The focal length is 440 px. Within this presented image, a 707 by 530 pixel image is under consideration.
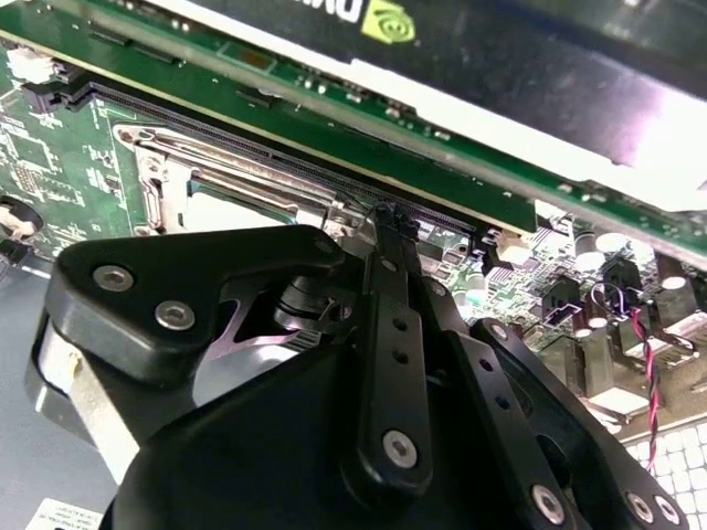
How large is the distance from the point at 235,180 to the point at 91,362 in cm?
9.4

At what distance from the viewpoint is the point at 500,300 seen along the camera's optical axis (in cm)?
17.4

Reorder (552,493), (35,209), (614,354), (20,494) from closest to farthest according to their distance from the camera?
1. (552,493)
2. (614,354)
3. (20,494)
4. (35,209)

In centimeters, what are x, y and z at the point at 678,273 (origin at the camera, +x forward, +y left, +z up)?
(12.8, -9.7, -0.3)

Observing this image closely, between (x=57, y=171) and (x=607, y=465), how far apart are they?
0.692ft

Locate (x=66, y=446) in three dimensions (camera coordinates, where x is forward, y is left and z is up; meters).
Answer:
(0.198, 0.130, -0.084)

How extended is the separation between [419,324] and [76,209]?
0.580 feet

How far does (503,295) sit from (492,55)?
0.14 meters

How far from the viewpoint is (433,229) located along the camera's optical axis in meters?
0.15

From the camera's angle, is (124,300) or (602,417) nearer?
(124,300)

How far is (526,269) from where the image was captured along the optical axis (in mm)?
157

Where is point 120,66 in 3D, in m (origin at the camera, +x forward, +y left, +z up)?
(0.097, 0.052, 0.044)

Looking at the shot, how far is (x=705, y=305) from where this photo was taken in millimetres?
133

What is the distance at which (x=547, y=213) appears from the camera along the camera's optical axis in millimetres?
117

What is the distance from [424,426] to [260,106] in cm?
7.8

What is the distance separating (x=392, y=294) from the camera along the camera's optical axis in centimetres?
10.5

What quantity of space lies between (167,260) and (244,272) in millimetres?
15

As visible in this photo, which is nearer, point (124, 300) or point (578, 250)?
point (124, 300)

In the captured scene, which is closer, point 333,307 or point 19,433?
point 333,307

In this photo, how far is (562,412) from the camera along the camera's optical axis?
9.6cm

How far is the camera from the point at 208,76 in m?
0.10

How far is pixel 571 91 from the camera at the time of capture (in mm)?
40

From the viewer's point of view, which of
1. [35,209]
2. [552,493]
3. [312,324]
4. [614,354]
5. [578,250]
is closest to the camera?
[552,493]
